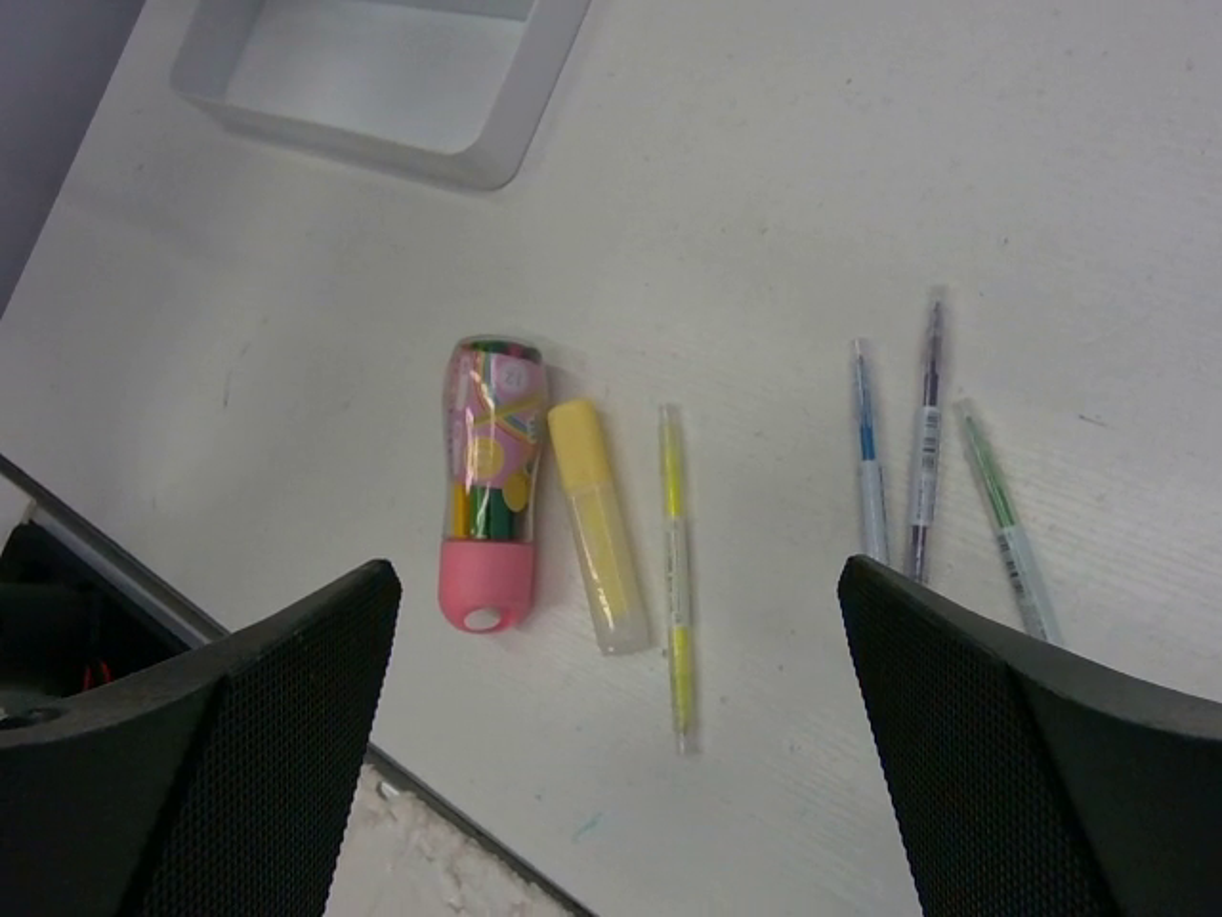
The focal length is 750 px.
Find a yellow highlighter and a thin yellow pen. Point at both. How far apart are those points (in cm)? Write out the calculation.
Yellow highlighter: at (596, 526), depth ≈ 33.8 cm
Thin yellow pen: at (674, 574), depth ≈ 32.8 cm
Offset across the image ≈ 4.0 cm
Depth offset = 33.8 - 32.8 = 1.0 cm
Straight-line distance = √(offset across the image² + depth offset²) = √(4.0² + 1.0²) = 4.1 cm
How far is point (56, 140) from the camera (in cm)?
58.6
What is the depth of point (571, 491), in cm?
34.2
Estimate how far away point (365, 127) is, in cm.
45.2
